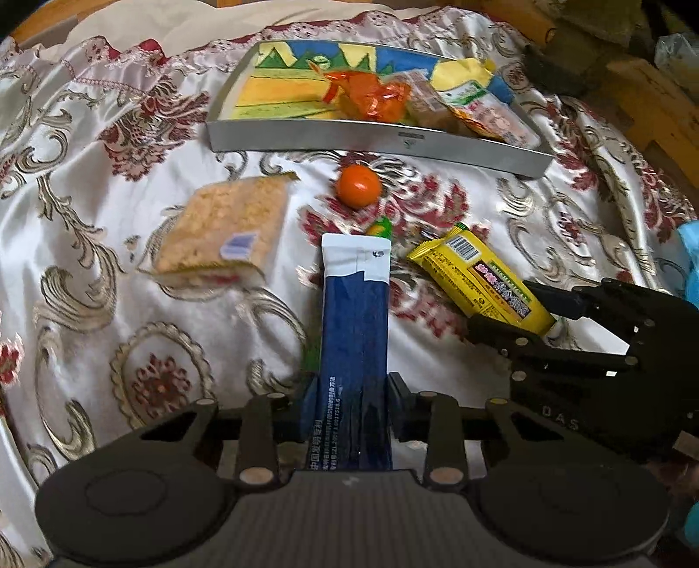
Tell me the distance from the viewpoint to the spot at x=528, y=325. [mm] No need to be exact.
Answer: 191 mm.
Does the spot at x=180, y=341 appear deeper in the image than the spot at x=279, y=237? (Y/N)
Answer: N.
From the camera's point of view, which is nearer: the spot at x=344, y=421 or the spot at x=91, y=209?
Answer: The spot at x=344, y=421.
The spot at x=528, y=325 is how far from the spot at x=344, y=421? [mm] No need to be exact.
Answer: 137 mm.
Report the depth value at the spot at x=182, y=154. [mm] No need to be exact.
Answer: 249 mm.
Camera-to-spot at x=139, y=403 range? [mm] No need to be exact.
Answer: 135 mm.
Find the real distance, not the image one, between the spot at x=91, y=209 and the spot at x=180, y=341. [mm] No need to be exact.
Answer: 150 mm.
